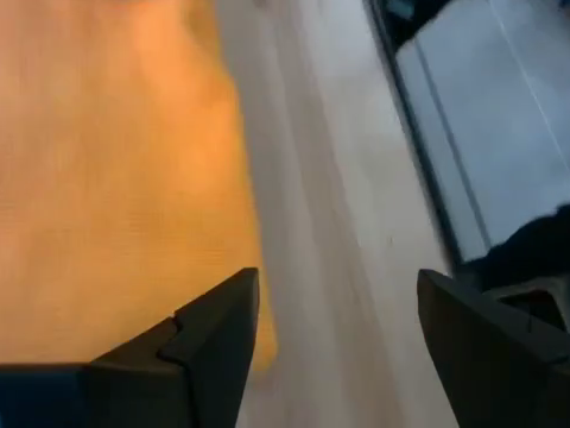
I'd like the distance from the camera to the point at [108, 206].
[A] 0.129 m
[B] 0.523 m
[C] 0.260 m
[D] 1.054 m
A
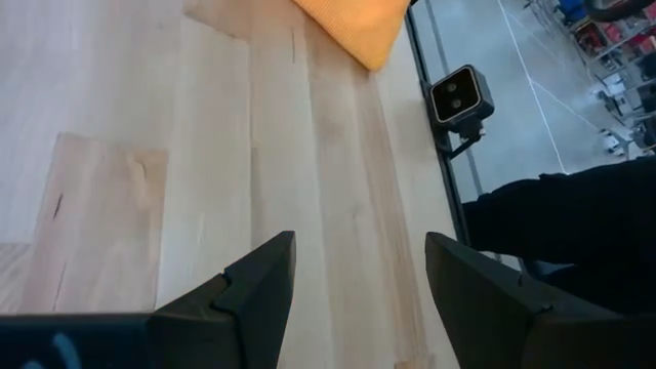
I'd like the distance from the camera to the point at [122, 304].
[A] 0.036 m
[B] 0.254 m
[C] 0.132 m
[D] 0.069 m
C
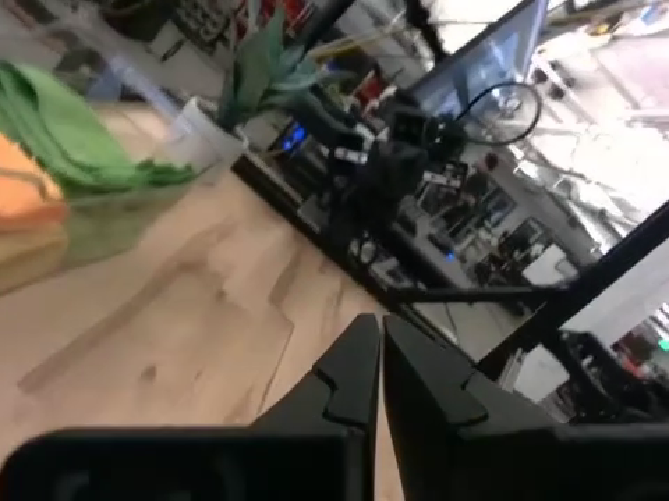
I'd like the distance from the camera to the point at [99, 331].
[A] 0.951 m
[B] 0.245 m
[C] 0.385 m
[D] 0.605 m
B
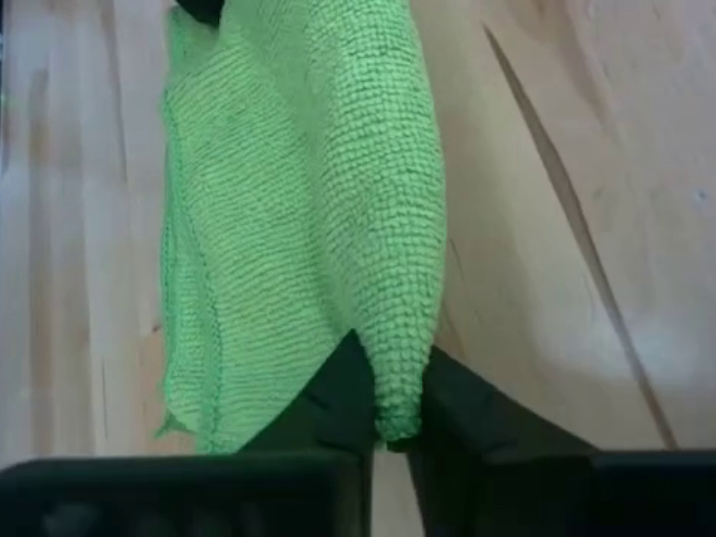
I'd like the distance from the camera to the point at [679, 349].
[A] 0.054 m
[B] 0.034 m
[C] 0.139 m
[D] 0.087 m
D
